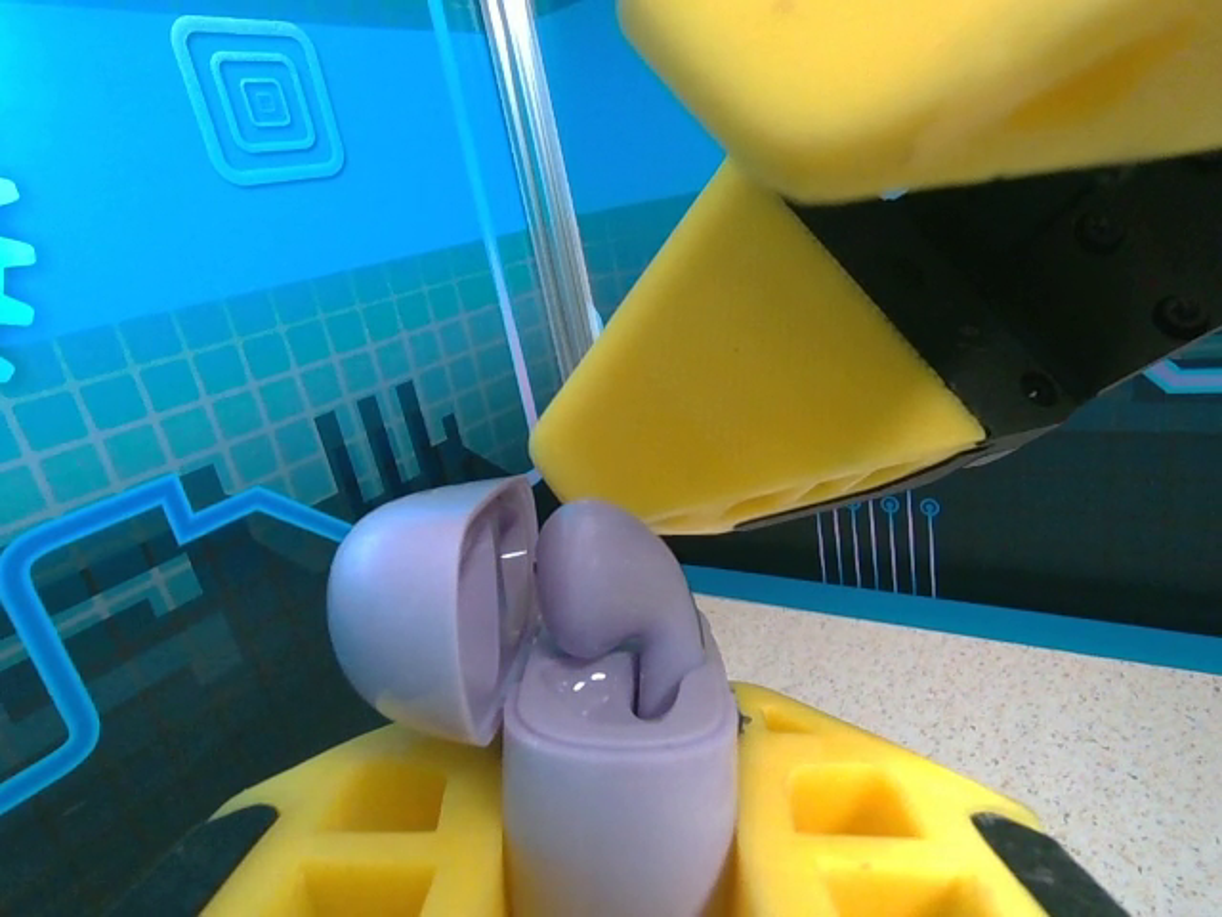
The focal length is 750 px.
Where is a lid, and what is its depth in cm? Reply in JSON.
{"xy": [430, 591], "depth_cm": 6.2}
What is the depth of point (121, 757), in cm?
49.5
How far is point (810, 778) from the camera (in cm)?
6.8
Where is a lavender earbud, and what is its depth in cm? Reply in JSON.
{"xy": [613, 587], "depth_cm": 6.7}
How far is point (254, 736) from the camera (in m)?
0.569
